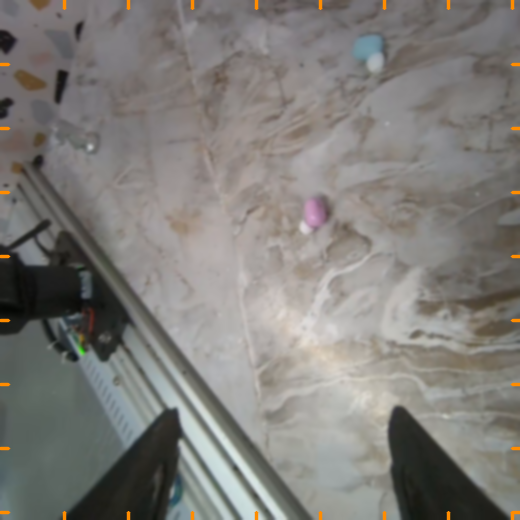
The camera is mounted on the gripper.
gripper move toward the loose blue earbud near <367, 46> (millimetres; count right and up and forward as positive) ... 63, 120, 190
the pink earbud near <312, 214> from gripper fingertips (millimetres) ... 154
